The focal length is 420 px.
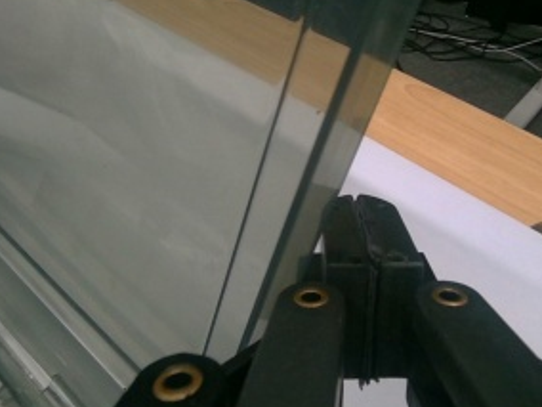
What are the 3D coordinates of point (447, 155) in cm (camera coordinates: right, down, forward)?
(10.9, -2.9, 24.5)

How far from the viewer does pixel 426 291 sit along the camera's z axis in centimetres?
6.9

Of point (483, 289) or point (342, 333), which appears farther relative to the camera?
point (483, 289)

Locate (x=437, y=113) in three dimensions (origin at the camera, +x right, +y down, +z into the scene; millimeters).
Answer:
(113, -61, 270)

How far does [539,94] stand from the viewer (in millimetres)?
1294

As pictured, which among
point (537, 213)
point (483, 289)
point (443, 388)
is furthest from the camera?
point (537, 213)

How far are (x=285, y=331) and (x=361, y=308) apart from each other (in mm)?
20

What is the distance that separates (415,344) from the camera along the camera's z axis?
0.069 m

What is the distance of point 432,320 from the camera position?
62mm

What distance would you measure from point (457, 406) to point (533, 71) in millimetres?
1738

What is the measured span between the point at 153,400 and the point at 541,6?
1.989 metres

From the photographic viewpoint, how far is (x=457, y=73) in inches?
55.91

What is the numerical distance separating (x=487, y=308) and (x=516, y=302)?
4.77 inches

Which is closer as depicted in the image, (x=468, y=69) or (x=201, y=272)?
(x=201, y=272)

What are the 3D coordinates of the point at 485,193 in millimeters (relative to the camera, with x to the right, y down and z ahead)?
(123, -5, 225)

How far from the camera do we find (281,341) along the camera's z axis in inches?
2.39

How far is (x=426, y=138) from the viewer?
0.255m

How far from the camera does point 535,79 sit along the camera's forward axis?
1.395 m

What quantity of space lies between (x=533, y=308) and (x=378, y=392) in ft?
0.248

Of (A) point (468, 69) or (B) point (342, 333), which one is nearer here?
(B) point (342, 333)

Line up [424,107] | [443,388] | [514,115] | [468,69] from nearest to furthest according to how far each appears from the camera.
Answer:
[443,388] → [424,107] → [514,115] → [468,69]

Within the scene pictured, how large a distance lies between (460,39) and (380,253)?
5.794 ft

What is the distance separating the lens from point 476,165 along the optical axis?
0.784 feet
